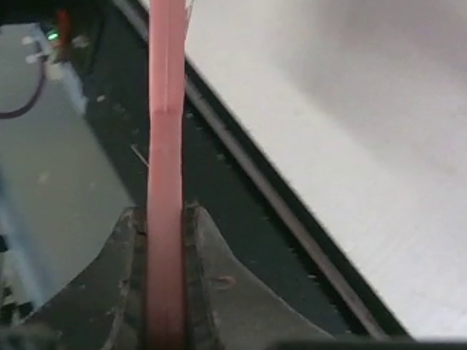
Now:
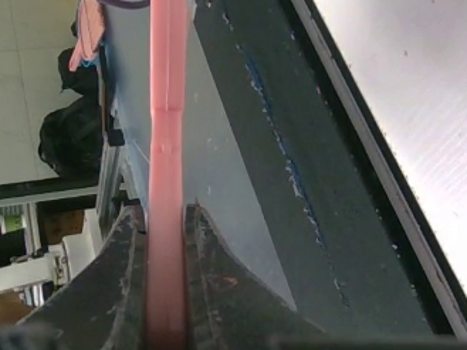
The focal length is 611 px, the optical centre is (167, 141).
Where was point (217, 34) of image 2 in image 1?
[111, 124]
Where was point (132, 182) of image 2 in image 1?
[22, 287]
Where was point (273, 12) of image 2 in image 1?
hidden
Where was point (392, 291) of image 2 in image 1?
[316, 316]
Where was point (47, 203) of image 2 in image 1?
out of view
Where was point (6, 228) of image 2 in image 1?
out of view
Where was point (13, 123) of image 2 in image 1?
out of view
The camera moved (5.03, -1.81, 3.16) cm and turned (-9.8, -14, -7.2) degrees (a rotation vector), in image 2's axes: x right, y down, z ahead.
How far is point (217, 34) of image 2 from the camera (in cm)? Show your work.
In image 1: (111, 124)
Lens distortion: small
Corrected for the turn = (111, 124) rotated by (9.8, 14, 7.2) degrees = (271, 19)
Parallax in x = 271 − 217 = 54 px
Pixels from centre = 271 − 167 = 104 px
Depth = (focal length × move right − pixels from centre × move ahead) ÷ parallax = (611 × 5.03 − 104 × 3.16) ÷ 54 = (3073.33 − 328.64) ÷ 54 = 2744.69 ÷ 54 = 50.8 cm
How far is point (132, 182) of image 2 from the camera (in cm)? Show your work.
In image 1: (22, 287)
Lens distortion: small
Corrected for the turn = (22, 287) rotated by (9.8, 14, 7.2) degrees = (166, 168)
Parallax in x = 166 − 132 = 34 px
Pixels from centre = 166 − 167 = -1 px
Depth = (focal length × move right − pixels from centre × move ahead) ÷ parallax = (611 × 5.03 − (-1) × 3.16) ÷ 34 = (3073.33 − (-3.16)) ÷ 34 = 3076.49 ÷ 34 = 90.5 cm
